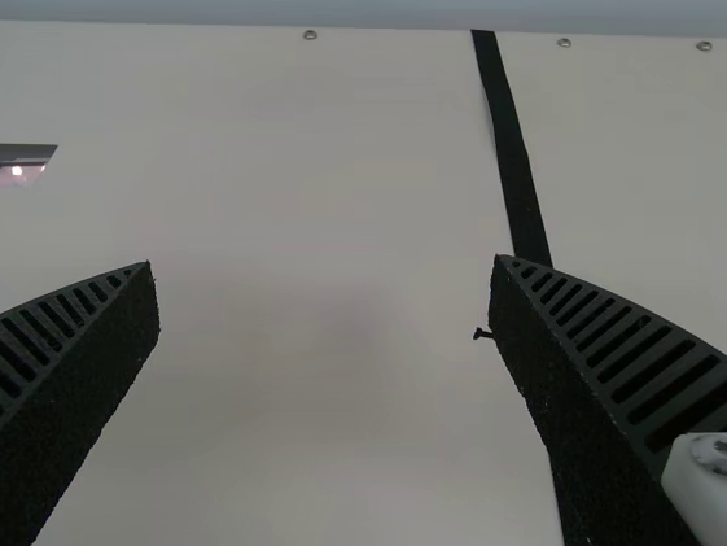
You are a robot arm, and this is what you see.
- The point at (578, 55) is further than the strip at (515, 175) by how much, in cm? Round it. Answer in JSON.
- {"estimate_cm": 11}
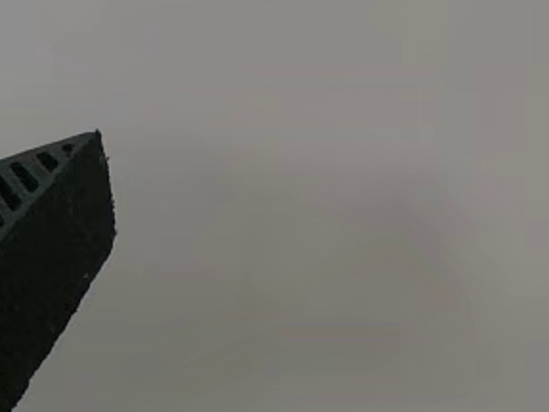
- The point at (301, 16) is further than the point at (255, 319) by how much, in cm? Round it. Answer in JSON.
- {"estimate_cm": 9}
